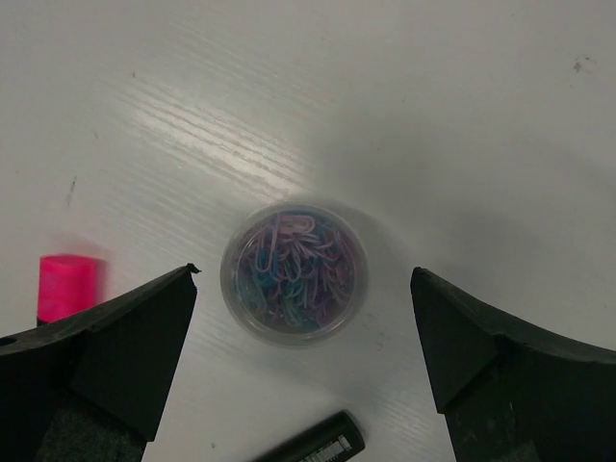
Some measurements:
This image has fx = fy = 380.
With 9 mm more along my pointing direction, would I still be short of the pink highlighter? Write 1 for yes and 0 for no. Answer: 1
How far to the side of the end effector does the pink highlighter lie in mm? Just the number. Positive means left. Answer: 118
